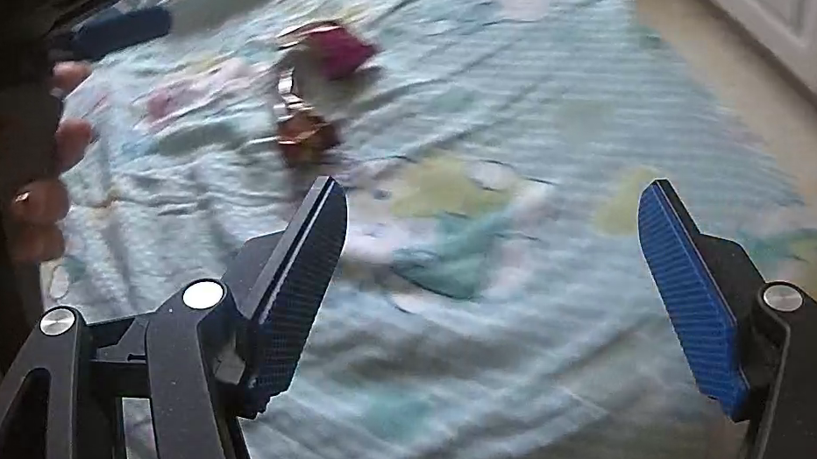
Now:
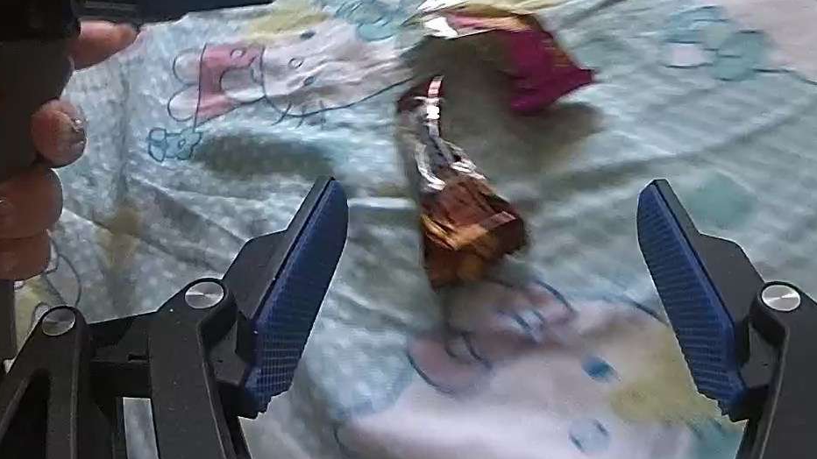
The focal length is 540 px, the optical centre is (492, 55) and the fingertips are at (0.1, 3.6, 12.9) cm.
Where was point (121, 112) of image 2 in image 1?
[100, 137]
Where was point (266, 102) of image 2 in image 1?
[194, 111]
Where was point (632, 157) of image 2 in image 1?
[399, 85]
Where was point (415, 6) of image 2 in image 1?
[279, 38]
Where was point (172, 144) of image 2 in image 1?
[138, 149]
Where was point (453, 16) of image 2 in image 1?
[296, 34]
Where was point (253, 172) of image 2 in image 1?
[189, 148]
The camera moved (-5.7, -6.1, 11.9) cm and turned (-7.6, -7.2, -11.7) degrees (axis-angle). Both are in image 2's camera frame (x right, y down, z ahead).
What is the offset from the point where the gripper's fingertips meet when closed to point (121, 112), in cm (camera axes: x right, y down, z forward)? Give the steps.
Same point in image 1: (100, 137)
Lens distortion: too large to triangulate
Depth by eye ≈ 20.8 cm
Right of the camera ≈ -17.4 cm
Down from the camera ≈ 2.7 cm
Offset = (right, down, depth) - fingertips = (-17.4, 2.7, 20.8) - (0.1, 3.6, 12.9) = (-17.5, -0.9, 7.9) cm
Between the fingers? no
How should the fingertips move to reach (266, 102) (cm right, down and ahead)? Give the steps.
Same point in image 1: (194, 111)
Lens distortion: large, but it mostly cancels out here
With the camera's turn undone = (194, 111) rotated by (7.6, 7.2, 11.7) degrees = (279, -13)
Shift in y = -13 - 102 = -115 px
Pixels from centre = -13 - 55 = -68 px
Depth = (focal length × move down - pixels from centre × move ahead) / shift = (540 × (-6.1) - (-68) × 11.9) / (-115) = (-3294 - (-809.2)) / (-115) = -2484.8 / (-115) = 21.6 cm
Right of the camera ≈ -9.7 cm
Down from the camera ≈ 2.0 cm
Offset = (right, down, depth) - fingertips = (-9.7, 2.0, 21.6) - (0.1, 3.6, 12.9) = (-9.8, -1.6, 8.7) cm
Between the fingers? no
